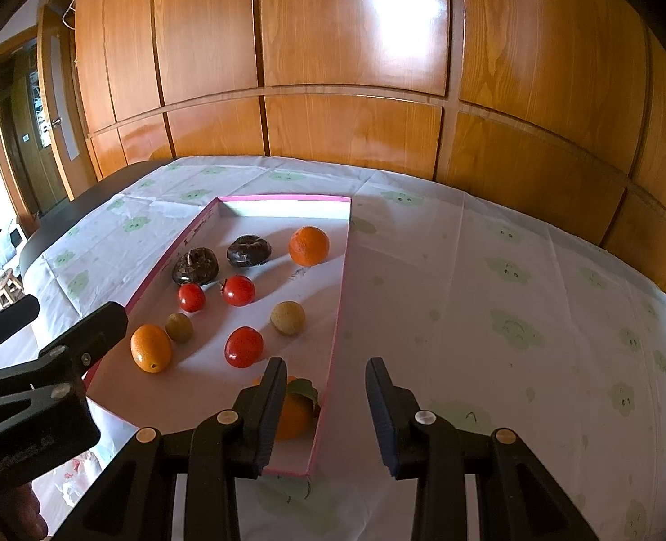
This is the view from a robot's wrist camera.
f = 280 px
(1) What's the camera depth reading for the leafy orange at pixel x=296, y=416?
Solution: The depth is 0.135 meters.
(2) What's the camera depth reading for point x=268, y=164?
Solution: The depth is 0.516 meters.
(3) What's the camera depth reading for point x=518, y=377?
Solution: The depth is 0.185 meters.
